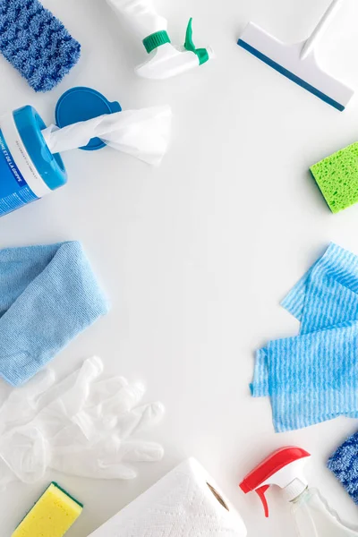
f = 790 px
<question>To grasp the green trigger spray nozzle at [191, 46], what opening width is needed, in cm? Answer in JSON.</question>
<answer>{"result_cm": 2.3}</answer>
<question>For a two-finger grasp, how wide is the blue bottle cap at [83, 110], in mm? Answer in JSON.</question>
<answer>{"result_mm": 78}</answer>
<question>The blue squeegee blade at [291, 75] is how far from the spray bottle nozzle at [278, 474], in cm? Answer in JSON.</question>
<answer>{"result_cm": 50.3}</answer>
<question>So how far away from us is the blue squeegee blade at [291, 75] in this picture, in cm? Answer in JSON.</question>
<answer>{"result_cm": 99.4}</answer>
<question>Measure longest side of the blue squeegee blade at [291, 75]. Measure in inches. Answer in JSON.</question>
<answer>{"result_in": 6.3}</answer>
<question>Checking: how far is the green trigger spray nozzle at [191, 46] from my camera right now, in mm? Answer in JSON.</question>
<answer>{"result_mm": 966}</answer>
